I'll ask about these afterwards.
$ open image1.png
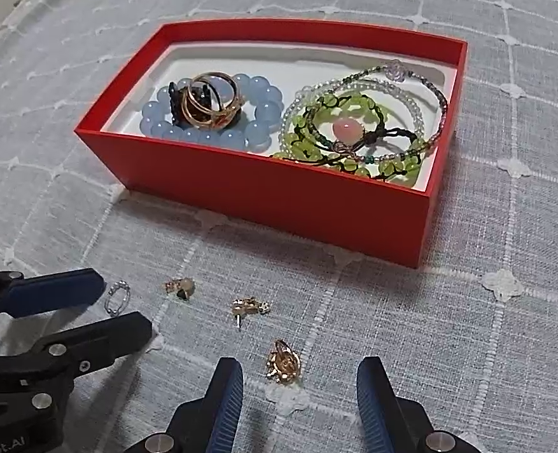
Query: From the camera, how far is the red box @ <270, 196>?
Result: Maybe 16 cm.
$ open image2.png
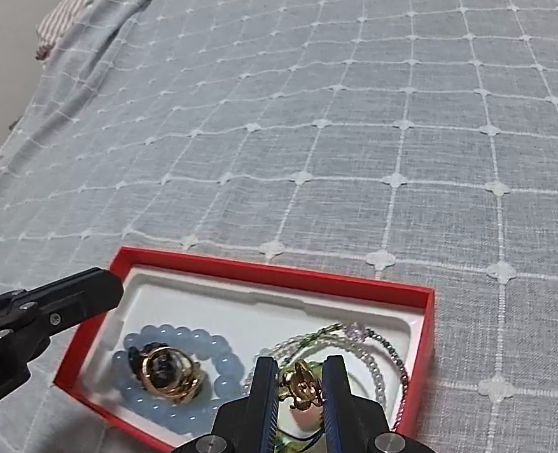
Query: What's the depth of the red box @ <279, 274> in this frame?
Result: That's 18 cm.
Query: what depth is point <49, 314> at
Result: It's about 14 cm away.
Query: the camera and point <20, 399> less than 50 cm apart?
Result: yes
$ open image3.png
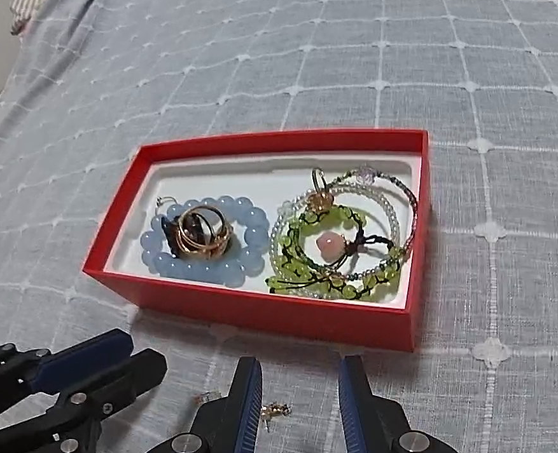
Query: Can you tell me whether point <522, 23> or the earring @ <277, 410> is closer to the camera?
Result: The nearer one is the earring @ <277, 410>.
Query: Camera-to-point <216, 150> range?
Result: 23 cm.
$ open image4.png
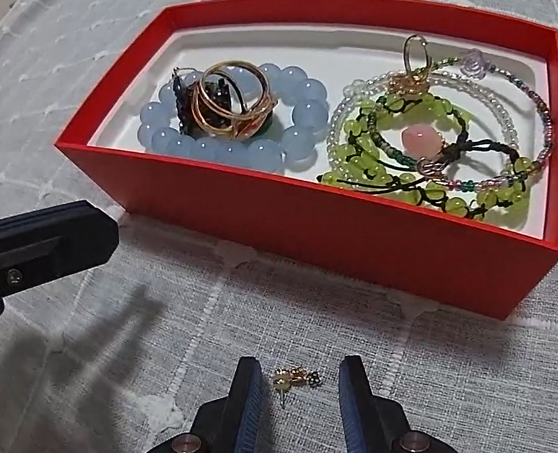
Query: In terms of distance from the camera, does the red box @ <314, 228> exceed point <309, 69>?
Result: no
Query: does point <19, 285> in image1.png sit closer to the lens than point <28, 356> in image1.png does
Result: no
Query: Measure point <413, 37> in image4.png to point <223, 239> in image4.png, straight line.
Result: About 11 cm apart.
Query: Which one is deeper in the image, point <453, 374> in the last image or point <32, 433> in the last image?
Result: My answer is point <32, 433> in the last image.
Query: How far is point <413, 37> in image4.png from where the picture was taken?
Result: 13 cm.
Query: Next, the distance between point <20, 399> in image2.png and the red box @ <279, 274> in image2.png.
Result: Around 25 cm, point to point.
